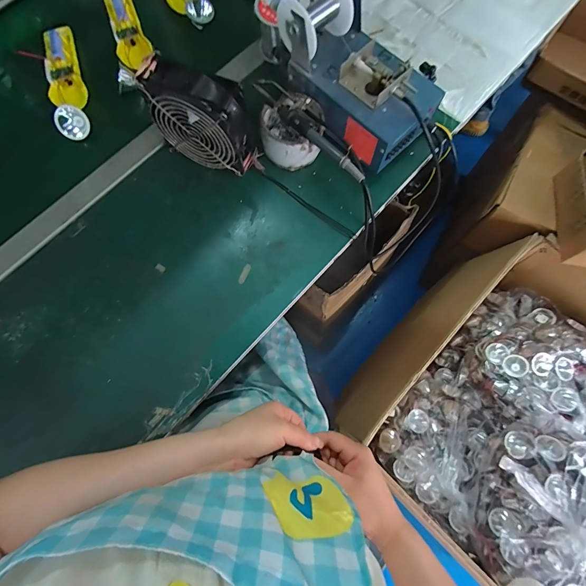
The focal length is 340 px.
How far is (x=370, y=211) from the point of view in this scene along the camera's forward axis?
17.69 inches

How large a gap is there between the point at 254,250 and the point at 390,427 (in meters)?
0.488

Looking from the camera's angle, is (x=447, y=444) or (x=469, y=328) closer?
(x=447, y=444)

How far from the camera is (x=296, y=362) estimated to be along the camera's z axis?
1.780 ft

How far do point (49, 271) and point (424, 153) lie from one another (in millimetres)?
541

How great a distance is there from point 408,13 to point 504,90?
872 mm

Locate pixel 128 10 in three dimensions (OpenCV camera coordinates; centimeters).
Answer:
(-26.5, -45.4, 54.0)

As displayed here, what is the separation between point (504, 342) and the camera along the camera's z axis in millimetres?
712

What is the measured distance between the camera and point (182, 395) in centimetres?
39.8

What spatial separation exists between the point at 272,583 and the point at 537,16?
2.709ft

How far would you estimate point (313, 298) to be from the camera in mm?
667

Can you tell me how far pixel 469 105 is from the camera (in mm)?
509

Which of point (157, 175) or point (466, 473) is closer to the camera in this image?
point (157, 175)

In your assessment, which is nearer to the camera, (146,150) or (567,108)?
(146,150)

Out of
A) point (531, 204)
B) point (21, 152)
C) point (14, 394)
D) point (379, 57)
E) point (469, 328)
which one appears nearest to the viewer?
point (14, 394)

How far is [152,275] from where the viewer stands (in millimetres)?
438

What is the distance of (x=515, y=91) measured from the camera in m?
1.173

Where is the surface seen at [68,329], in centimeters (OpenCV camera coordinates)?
(-28.2, 4.6, 42.1)

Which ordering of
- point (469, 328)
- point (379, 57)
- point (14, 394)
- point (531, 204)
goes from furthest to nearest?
point (469, 328) > point (531, 204) > point (379, 57) > point (14, 394)

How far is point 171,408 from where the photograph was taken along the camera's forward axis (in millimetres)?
395

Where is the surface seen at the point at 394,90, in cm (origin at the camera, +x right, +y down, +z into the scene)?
(12.3, -24.7, 40.8)

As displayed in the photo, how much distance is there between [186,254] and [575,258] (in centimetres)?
68.8

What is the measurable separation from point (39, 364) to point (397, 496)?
563mm
